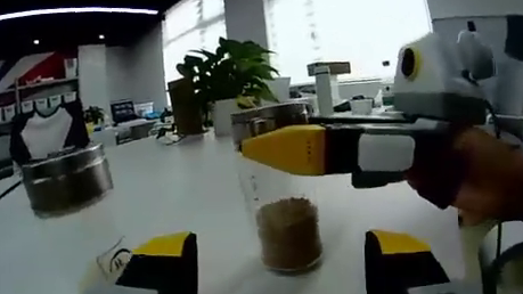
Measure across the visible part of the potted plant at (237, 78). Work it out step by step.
Real size ~ 30.5 cm
Endpoints: (194, 101), (268, 63)
Size in pixels = sqrt((268 - 194)**2 + (101 - 63)**2) = 83 px
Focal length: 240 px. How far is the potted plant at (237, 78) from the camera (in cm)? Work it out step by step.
Depth = focal length * real size / size in pixels = 240 * 30.5 / 83 = 88.2 cm
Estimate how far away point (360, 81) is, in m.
2.113
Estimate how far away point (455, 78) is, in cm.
12.9
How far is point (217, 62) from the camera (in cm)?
84.1
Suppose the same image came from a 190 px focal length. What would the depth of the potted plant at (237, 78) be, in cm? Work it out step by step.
Depth = focal length * real size / size in pixels = 190 * 30.5 / 83 = 69.8 cm
